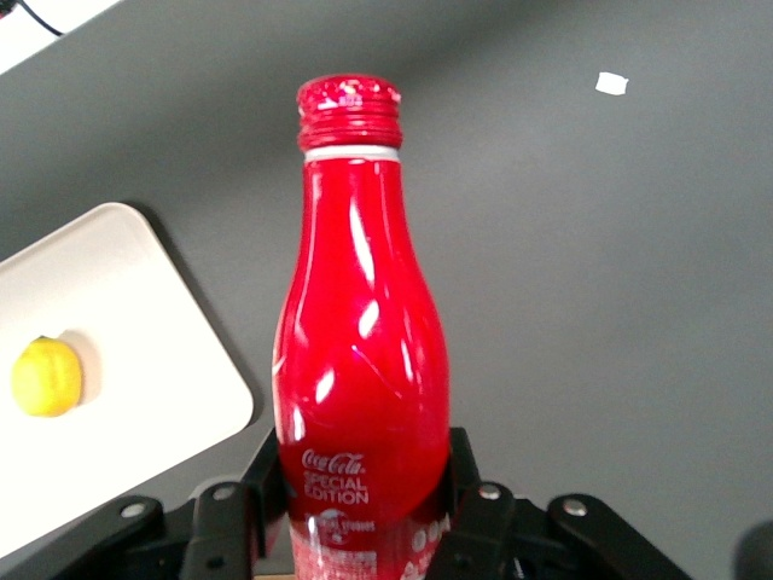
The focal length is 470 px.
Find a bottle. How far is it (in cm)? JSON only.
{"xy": [360, 359], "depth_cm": 11.4}
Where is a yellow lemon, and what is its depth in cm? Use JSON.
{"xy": [46, 377], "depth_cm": 44.5}
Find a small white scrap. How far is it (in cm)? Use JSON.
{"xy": [610, 83], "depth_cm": 45.5}
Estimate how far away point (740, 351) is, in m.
0.489
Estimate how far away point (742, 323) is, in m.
0.486
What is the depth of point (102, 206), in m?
0.461
